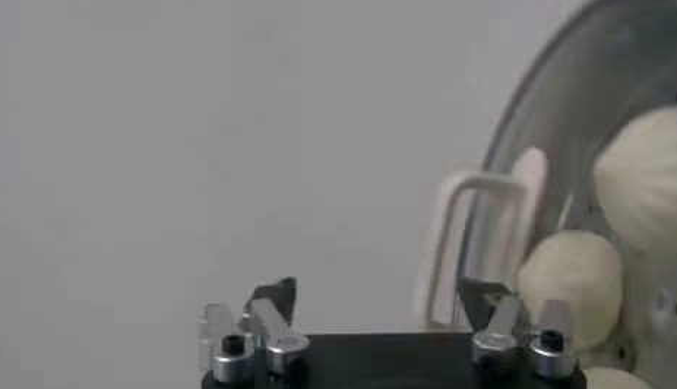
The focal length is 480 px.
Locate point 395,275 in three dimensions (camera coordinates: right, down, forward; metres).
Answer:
(0.067, 0.095, 0.573)

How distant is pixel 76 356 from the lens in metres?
0.540

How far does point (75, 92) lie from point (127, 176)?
0.103m

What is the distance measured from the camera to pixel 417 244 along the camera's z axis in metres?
0.570

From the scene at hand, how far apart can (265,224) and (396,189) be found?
0.515 ft

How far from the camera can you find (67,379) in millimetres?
542

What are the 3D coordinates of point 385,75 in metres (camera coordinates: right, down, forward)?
(0.054, -0.137, 0.551)

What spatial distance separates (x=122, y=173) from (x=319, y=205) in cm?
21.8

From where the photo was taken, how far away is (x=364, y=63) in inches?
21.59

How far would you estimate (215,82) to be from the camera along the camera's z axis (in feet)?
1.737

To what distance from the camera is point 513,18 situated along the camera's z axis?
557 millimetres

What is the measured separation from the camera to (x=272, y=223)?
0.555m

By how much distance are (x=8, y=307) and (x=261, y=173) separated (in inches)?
12.18

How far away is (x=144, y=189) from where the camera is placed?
1.740ft

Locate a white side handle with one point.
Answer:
(464,246)
